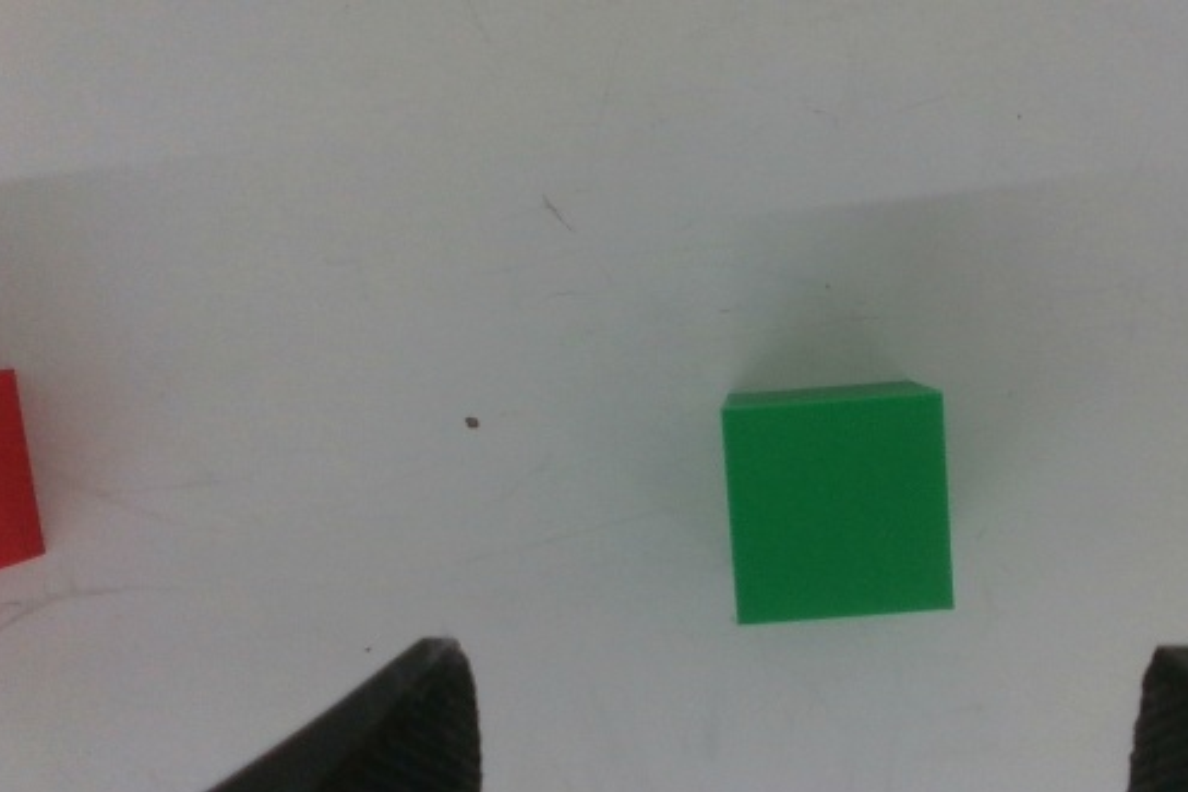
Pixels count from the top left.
Query: Quick one: tapping the red cube at pixel (10, 512) to move it farther from the green cube at pixel (836, 447). right or left side, as seen in the image?
(a) right (b) left
Result: (a) right
Query: In a horizontally flipped copy of this image, which side of the green cube at pixel (836, 447) would the red cube at pixel (10, 512) be on, left or right?
(a) left (b) right
Result: (b) right
